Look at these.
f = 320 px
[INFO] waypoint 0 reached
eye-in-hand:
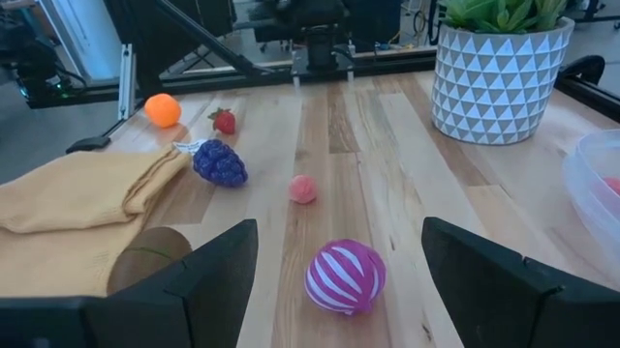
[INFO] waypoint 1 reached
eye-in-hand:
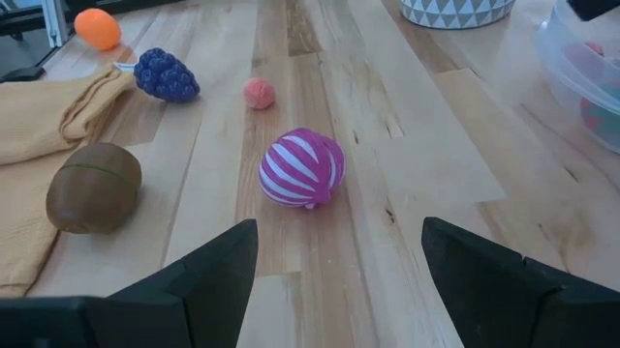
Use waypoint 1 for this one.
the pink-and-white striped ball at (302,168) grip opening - 0.046 m
